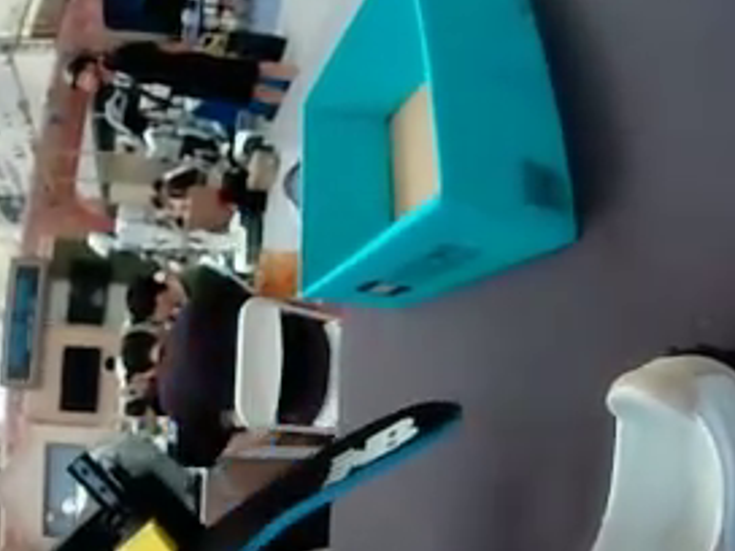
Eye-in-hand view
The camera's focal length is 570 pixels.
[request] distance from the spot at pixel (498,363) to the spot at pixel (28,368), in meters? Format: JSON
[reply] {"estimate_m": 6.865}
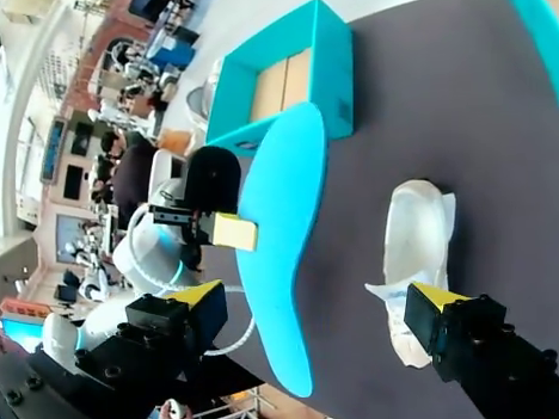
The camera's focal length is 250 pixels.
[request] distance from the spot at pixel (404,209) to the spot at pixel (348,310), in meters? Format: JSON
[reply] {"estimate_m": 0.246}
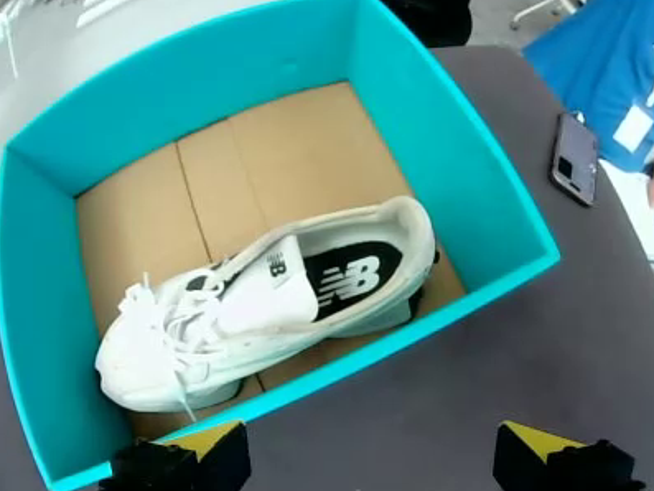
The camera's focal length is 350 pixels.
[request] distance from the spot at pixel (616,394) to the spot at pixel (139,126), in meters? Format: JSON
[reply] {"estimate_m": 0.619}
